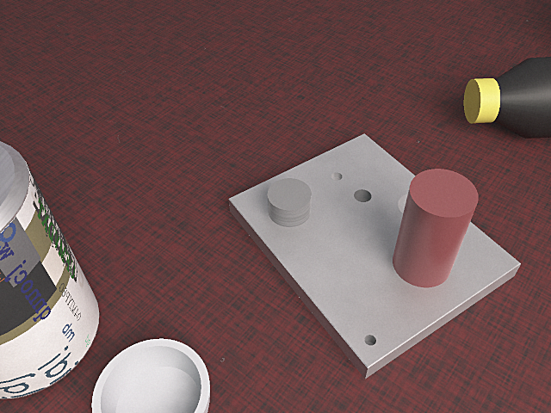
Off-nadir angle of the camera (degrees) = 42
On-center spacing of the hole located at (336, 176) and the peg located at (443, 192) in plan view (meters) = 0.080
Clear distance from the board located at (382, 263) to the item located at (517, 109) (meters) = 0.063
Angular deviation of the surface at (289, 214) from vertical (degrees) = 1
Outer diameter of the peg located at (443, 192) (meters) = 0.032
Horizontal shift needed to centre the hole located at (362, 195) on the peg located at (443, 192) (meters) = 0.058
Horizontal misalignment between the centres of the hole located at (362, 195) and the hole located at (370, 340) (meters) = 0.098
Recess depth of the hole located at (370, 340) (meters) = 0.007
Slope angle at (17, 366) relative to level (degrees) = 90
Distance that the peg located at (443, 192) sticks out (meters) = 0.057
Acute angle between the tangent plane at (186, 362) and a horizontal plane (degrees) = 82
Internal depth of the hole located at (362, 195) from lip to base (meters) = 0.007
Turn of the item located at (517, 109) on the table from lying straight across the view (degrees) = 3
